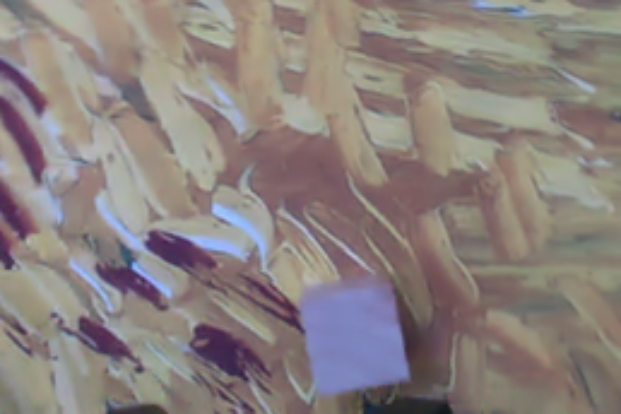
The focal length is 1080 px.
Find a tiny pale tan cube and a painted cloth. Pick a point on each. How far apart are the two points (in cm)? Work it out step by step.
Tiny pale tan cube: at (352, 335), depth ≈ 34.2 cm
Painted cloth: at (530, 54), depth ≈ 36.6 cm
Gap in the image plane ≈ 10.9 cm
Depth gap = 36.6 − 34.2 = 2.4 cm
Distance = √(gap in the image plane² + depth gap²) = √(10.9² + 2.4²) = 11.2 cm
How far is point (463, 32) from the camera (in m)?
0.367
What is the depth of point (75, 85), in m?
0.370
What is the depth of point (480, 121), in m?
0.367
